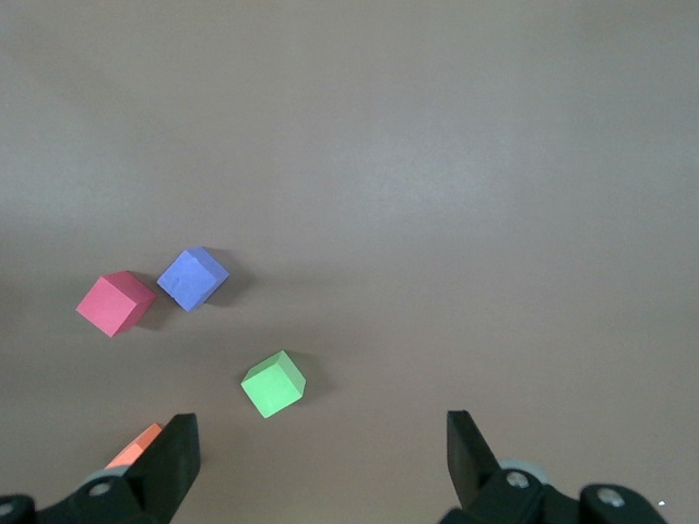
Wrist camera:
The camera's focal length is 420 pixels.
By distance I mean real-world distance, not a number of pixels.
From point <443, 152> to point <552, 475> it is 52.0 cm.
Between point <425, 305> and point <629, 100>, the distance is 40.3 cm.
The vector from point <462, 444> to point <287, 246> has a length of 50.0 cm.
